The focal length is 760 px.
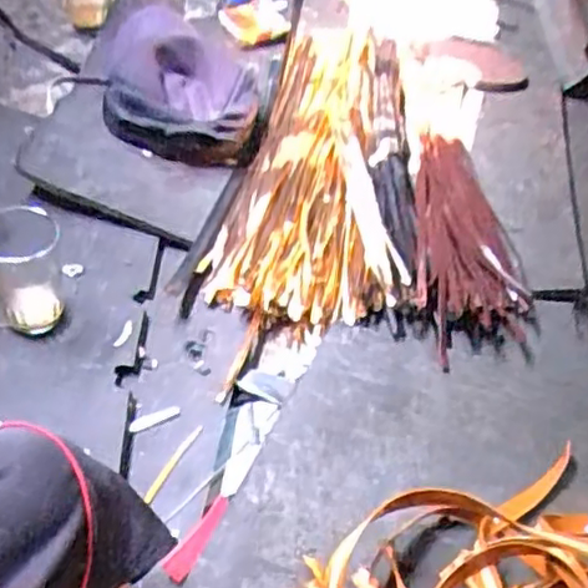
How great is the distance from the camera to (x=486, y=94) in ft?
3.401

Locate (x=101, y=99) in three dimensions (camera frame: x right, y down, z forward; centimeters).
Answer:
(-22.4, -22.2, 91.4)

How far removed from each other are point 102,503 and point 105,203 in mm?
444

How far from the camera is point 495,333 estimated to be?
0.704 meters

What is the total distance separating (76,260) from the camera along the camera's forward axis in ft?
2.495

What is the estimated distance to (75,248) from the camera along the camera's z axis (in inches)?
30.41

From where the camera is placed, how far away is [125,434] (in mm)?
625

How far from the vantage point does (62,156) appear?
2.821 ft

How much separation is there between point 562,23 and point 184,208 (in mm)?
589

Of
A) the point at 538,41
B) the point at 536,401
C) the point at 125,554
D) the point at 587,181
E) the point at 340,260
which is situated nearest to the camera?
the point at 125,554

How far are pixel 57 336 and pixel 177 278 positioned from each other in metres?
0.132

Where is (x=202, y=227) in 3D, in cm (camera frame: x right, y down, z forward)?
(-9.8, -6.8, 82.4)

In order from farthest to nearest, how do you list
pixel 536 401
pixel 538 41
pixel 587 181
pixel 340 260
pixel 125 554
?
pixel 538 41, pixel 587 181, pixel 340 260, pixel 536 401, pixel 125 554

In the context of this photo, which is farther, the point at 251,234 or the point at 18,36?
the point at 18,36

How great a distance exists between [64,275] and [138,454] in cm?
20.9

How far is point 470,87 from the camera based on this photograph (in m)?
1.032

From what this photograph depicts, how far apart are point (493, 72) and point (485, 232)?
329 millimetres

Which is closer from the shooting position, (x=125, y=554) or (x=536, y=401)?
(x=125, y=554)

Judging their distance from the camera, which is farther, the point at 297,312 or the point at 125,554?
the point at 297,312

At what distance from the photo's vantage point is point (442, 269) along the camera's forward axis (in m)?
0.747

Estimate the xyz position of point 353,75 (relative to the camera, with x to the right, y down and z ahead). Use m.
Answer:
(0.070, -0.259, 0.968)

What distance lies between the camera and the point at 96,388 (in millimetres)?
640

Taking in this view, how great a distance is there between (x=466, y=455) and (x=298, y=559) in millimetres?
177
